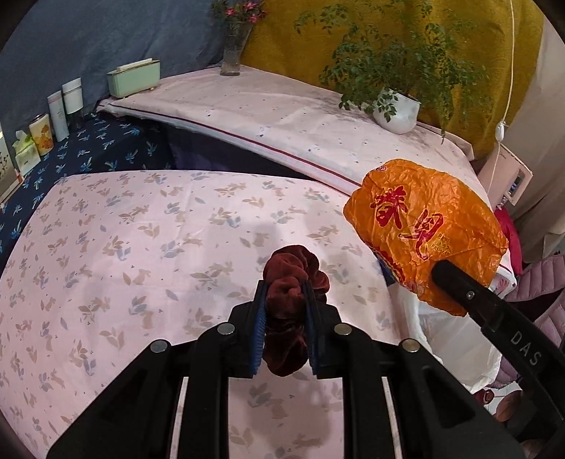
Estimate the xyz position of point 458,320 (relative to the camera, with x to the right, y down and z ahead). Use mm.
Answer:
(356, 187, 323)

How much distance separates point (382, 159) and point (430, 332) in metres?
0.417

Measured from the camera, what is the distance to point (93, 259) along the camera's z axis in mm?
220

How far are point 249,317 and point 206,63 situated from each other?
1.257 m

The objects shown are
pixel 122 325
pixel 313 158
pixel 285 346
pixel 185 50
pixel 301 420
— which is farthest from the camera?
pixel 185 50

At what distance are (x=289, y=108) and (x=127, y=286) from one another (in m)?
0.571

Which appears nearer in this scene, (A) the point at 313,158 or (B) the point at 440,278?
(B) the point at 440,278

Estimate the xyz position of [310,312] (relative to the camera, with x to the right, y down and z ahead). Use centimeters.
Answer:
(1.1, 3.4, 8.7)

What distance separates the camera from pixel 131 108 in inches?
19.61

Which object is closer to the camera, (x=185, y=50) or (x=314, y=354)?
(x=314, y=354)

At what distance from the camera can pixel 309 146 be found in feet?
1.315

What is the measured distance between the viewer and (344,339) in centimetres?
6.9

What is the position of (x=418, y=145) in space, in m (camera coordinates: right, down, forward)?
(0.451, -0.279, 0.606)

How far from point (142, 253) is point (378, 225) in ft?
0.884

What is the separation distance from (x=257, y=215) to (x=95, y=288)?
25.0cm

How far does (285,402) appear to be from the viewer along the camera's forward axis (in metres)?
0.167

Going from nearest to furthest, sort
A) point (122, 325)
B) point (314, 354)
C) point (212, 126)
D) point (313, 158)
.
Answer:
point (314, 354)
point (122, 325)
point (313, 158)
point (212, 126)

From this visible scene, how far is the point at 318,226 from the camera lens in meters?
0.329

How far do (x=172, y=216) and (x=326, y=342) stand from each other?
0.289 m

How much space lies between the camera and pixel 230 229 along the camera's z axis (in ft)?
0.976

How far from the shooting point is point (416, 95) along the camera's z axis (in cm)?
56.6

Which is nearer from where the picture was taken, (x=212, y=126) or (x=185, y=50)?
(x=212, y=126)

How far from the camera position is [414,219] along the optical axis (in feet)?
0.448
